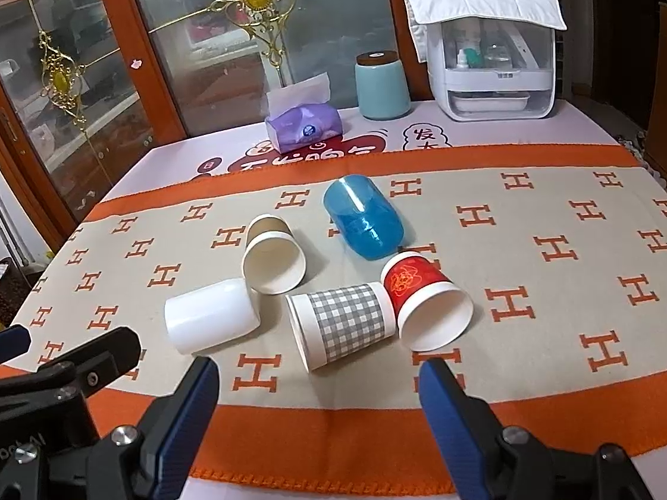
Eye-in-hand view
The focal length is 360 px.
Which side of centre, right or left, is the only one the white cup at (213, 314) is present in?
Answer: left
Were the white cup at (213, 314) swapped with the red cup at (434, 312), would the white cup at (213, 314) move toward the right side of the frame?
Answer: yes
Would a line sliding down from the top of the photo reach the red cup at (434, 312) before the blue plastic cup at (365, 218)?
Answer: no
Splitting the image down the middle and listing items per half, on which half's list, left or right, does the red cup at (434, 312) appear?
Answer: right
